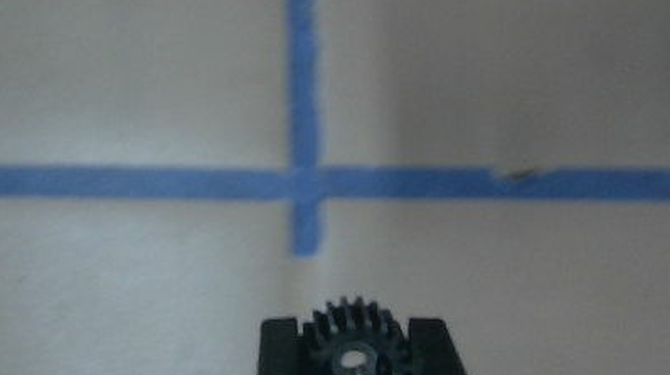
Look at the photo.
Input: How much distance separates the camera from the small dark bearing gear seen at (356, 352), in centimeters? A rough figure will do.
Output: Approximately 15 cm.
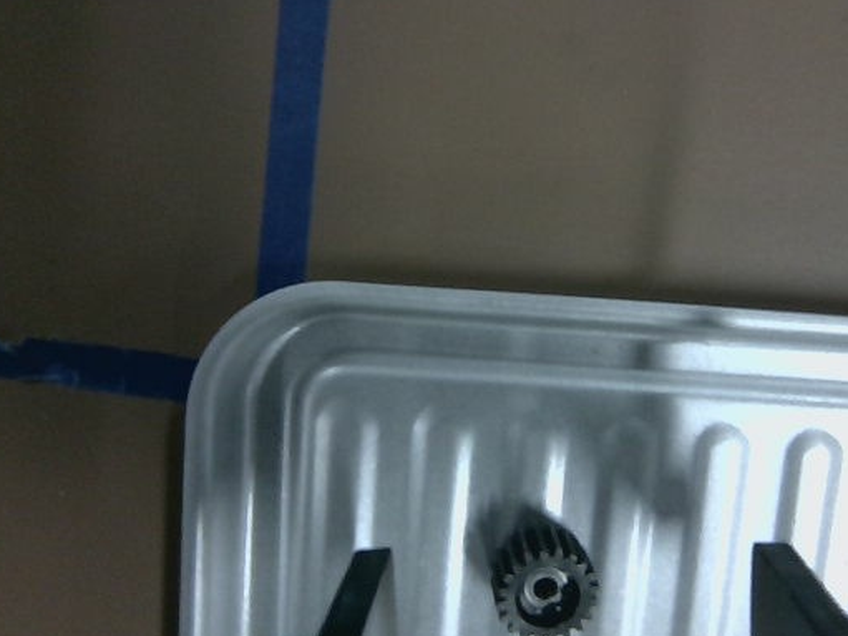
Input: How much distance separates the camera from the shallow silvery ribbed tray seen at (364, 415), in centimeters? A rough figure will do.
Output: Approximately 16 cm.
